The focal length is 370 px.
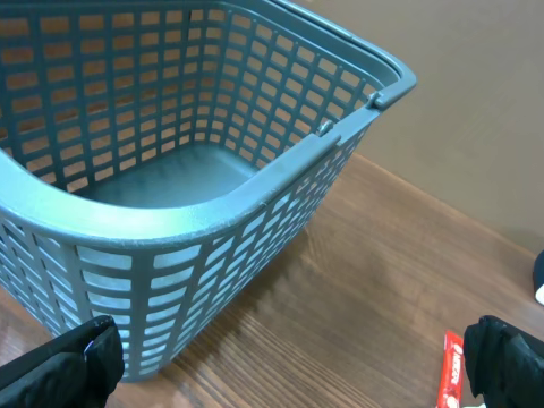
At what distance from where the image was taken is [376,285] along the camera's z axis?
21.22 inches

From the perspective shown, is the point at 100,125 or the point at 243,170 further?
the point at 243,170

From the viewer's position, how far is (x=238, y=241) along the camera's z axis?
0.235 m

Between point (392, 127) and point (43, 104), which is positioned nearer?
point (43, 104)

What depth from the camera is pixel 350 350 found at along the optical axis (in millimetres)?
446

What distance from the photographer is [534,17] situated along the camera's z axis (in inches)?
21.83

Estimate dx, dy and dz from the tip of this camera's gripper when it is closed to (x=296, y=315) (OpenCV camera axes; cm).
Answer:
(2.5, 10.7, 36.8)

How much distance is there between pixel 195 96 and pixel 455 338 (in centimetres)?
50.9

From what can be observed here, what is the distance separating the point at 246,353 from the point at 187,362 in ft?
0.209

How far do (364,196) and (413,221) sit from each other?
0.105m

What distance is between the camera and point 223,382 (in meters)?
0.381

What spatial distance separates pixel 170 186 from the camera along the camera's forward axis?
0.529 metres

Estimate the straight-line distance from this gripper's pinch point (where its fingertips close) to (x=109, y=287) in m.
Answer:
0.143

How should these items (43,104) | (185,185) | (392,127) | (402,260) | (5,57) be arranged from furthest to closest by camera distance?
(392,127) > (402,260) > (185,185) > (43,104) > (5,57)

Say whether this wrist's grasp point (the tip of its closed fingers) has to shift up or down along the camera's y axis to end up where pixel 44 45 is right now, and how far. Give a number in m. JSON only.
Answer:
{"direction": "up", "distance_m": 0.178}

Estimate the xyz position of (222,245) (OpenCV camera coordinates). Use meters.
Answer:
(-0.028, 0.024, 0.215)

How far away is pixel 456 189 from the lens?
0.753 m

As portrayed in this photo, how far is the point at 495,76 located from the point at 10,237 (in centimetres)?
72.0

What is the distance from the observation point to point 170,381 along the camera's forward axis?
0.370 metres

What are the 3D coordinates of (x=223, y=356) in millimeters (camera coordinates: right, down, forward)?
(-51, 165, 402)

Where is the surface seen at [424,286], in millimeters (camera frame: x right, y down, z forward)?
(242, 130, 564)

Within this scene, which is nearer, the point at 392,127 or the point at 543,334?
the point at 543,334

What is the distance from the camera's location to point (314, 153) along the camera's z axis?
0.702ft

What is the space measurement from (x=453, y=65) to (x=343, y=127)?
1.723 ft

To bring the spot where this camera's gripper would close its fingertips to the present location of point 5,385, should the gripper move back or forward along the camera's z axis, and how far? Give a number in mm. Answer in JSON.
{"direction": "back", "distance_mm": 31}

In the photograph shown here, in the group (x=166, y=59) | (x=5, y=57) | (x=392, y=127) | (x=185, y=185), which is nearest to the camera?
(x=5, y=57)

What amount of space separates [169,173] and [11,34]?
253 mm
